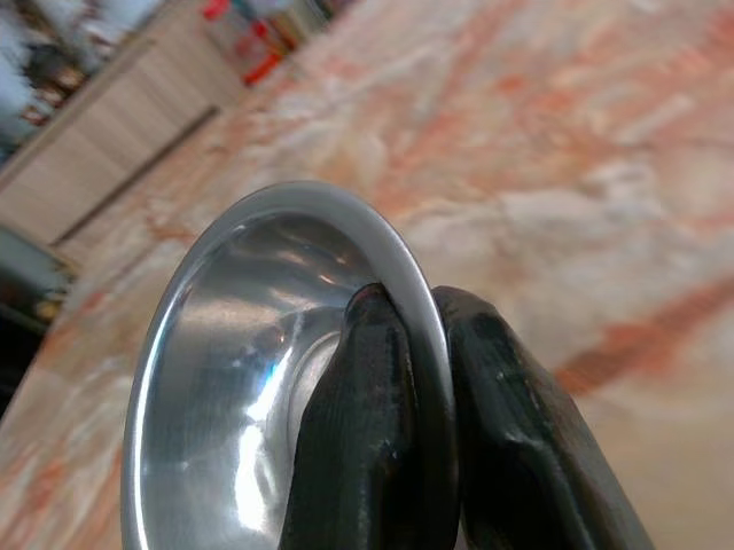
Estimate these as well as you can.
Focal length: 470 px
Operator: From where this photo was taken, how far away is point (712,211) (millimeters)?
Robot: 170 mm
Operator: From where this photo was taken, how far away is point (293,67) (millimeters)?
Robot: 775 mm
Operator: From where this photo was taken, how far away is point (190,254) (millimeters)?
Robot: 139 mm
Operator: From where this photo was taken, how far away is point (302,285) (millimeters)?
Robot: 138 mm
